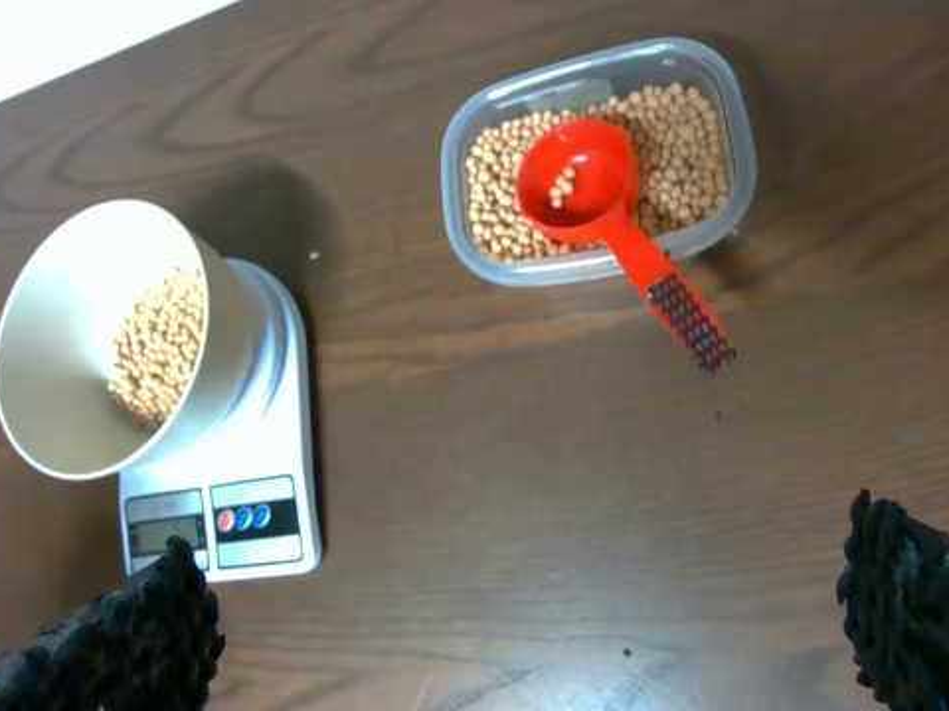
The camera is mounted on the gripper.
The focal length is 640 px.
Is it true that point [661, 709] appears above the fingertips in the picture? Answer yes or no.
no

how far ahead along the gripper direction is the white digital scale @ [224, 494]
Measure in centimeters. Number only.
27.2

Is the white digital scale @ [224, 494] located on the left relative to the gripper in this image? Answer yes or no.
yes

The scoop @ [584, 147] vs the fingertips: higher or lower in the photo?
higher

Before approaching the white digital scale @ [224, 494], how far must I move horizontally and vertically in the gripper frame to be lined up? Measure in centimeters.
18.8 left and 19.0 down

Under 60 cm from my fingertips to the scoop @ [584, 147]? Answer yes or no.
yes

